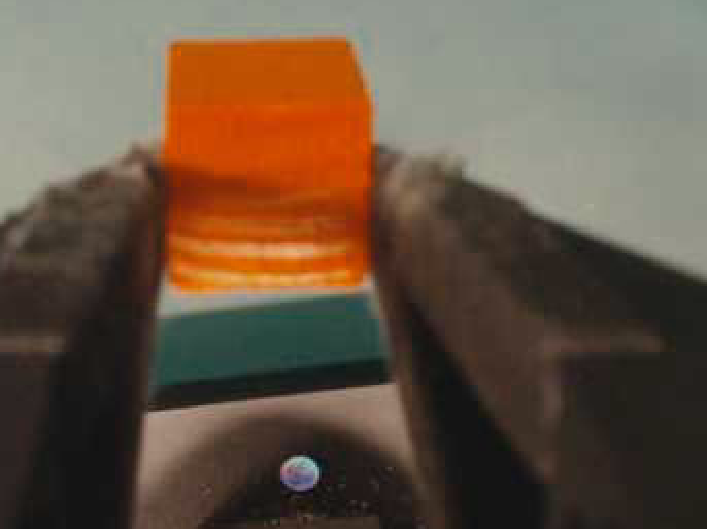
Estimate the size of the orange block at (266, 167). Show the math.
Actual size ≈ 2.8 cm
Edges: (266, 42), (266, 287)
Apparent size = 287 - 42 = 245 px
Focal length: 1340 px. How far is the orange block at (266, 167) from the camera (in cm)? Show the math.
Depth = focal length × actual size / apparent size = 1340 × 2.8 / 245 = 15.3 cm
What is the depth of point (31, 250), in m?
0.110
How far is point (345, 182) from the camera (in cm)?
14.2
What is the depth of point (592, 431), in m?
0.082
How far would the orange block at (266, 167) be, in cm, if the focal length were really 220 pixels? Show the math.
Depth = focal length × actual size / apparent size = 220 × 2.8 / 245 = 2.5 cm
